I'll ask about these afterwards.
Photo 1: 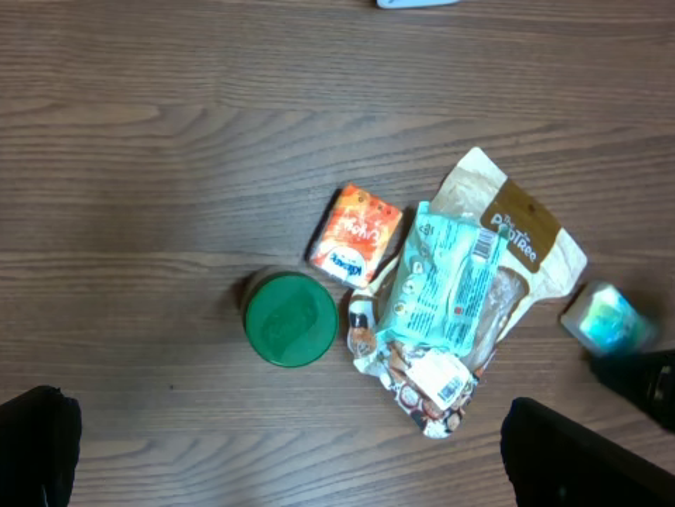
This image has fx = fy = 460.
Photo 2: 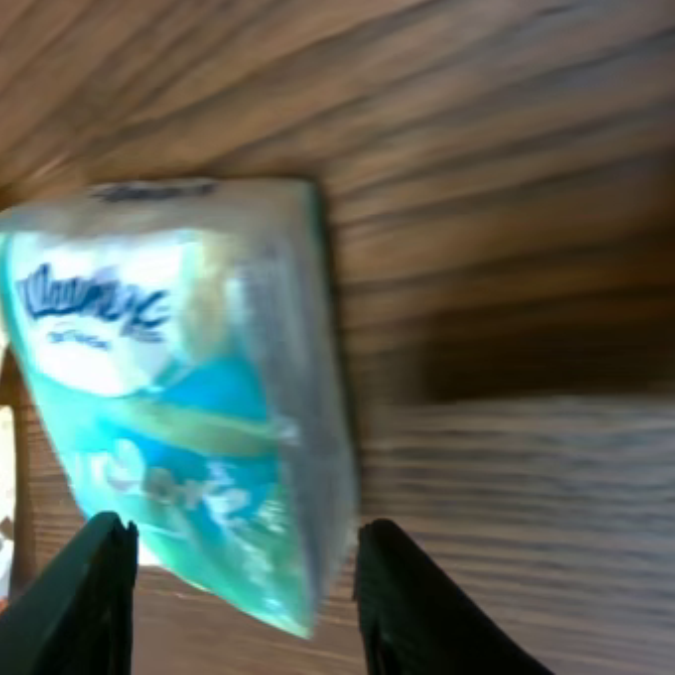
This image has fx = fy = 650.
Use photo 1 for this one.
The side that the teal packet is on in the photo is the right.
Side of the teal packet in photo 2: left.
